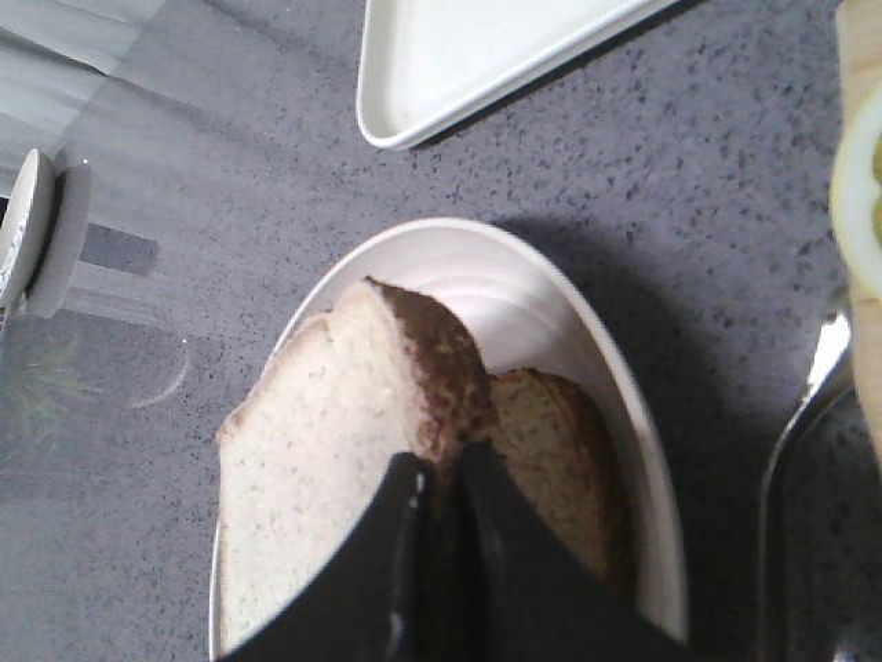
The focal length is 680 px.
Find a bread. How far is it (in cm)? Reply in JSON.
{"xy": [556, 448], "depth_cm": 14.9}
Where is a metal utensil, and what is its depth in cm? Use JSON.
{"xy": [828, 382], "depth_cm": 12.6}
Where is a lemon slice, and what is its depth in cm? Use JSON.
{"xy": [856, 189], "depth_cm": 12.0}
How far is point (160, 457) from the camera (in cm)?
36.7
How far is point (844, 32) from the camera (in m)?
0.13
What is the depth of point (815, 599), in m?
0.12
